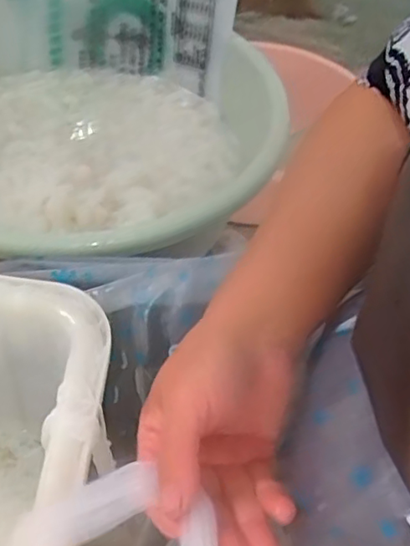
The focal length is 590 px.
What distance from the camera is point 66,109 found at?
796 millimetres

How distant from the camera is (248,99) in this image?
794 mm

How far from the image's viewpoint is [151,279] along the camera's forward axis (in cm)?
44.9

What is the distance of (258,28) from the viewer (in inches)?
72.27

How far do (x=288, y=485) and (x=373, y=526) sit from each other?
52 mm

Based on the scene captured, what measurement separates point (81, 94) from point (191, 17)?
0.572 ft

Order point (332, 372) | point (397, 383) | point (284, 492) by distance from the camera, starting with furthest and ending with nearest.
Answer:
point (332, 372), point (284, 492), point (397, 383)

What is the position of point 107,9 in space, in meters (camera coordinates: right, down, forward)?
(-0.137, -0.361, 0.824)

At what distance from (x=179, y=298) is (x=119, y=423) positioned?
0.368 ft

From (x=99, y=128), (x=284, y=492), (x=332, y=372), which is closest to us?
(x=284, y=492)

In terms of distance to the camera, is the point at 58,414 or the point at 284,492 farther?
the point at 58,414

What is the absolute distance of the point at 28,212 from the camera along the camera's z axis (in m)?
0.597

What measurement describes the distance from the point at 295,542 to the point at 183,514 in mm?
65

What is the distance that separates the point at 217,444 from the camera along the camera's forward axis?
0.319 m

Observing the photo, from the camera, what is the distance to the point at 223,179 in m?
0.724

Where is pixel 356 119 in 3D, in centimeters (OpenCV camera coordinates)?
(9.3, -9.5, 39.3)

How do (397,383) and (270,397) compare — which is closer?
(397,383)

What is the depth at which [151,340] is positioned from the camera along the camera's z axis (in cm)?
43.8

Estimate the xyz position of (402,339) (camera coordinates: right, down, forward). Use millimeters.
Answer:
(83, 29, 263)

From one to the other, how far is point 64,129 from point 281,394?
54.8cm

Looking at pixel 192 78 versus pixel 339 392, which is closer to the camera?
pixel 339 392

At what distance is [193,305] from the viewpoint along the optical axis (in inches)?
17.81

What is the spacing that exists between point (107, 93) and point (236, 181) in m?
0.246
